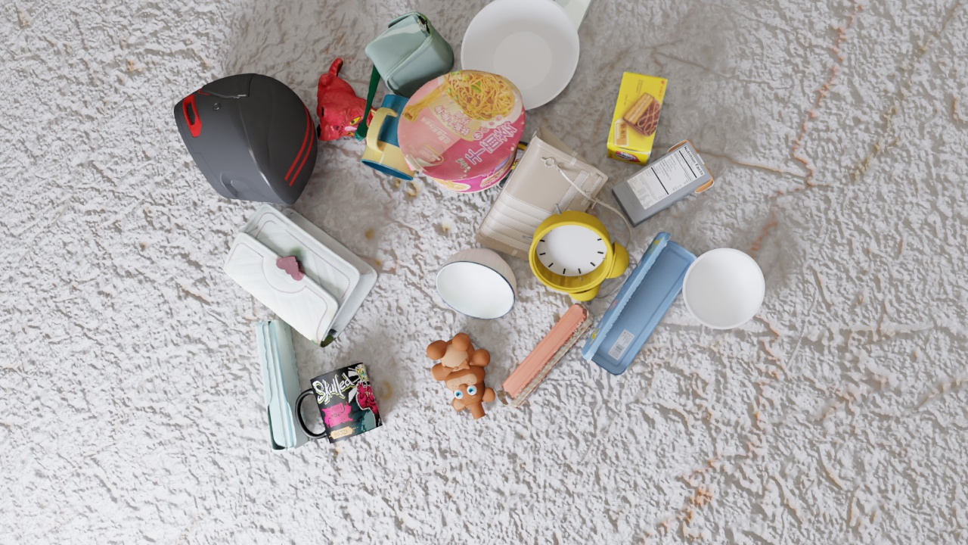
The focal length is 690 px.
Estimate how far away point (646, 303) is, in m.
0.930
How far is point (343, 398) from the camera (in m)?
0.990
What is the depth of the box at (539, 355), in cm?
100.9
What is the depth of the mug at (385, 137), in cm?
102.1
